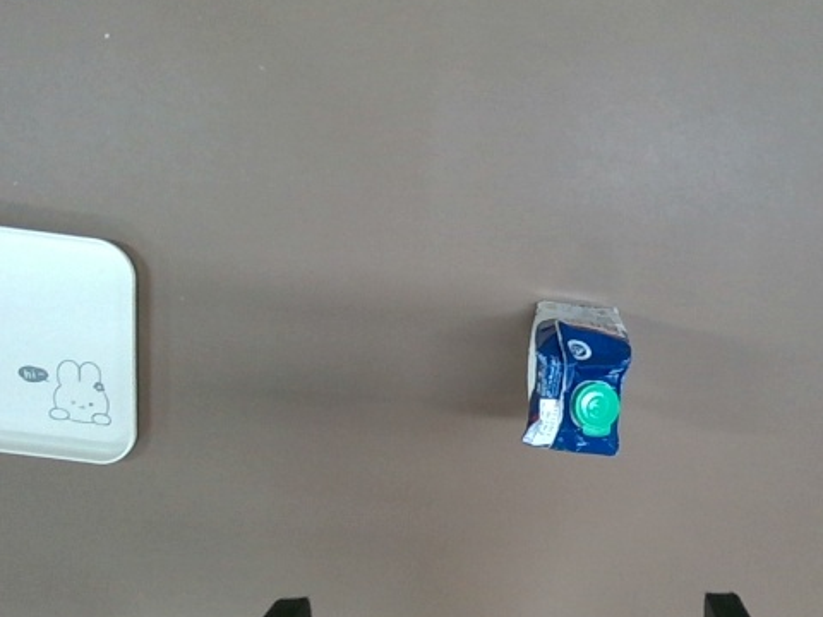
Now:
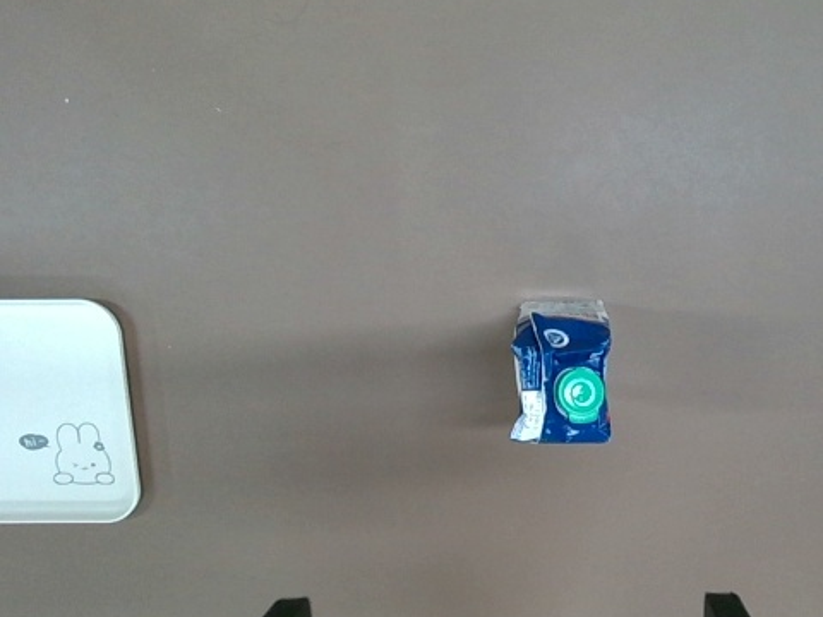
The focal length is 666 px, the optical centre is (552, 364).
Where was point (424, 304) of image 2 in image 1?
[443, 289]
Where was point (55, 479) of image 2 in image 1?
[51, 413]
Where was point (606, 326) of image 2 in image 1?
[627, 343]
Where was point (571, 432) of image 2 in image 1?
[582, 443]
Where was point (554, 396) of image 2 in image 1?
[571, 407]
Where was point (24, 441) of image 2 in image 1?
[23, 372]
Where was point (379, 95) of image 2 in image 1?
[426, 75]
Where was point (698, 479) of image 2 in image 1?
[686, 492]
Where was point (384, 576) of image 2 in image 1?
[368, 548]
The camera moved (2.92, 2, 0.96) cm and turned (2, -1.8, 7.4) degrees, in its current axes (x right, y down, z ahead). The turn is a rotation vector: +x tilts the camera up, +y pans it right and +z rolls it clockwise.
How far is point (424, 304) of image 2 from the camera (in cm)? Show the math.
In image 1: (443, 289)
Lens distortion: small
Corrected for the turn = (443, 289) rotated by (-2, 1.8, -7.4) degrees = (457, 326)
Parallax in x = 457 - 424 = 33 px
Pixels from centre = 457 - 552 = -95 px
Depth = (focal length · move right - pixels from centre · move ahead) / parallax = (666 · 2.92 - (-95) · 0.96) / 33 = (1944.72 - (-91.2)) / 33 = 2035.92 / 33 = 61.7 cm
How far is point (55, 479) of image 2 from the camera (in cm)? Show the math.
In image 1: (51, 413)
Lens distortion: small
Corrected for the turn = (51, 413) rotated by (-2, 1.8, -7.4) degrees = (92, 497)
Parallax in x = 92 - 55 = 37 px
Pixels from centre = 92 - 552 = -460 px
Depth = (focal length · move right - pixels from centre · move ahead) / parallax = (666 · 2.92 - (-460) · 0.96) / 37 = (1944.72 - (-441.6)) / 37 = 2386.32 / 37 = 64.5 cm
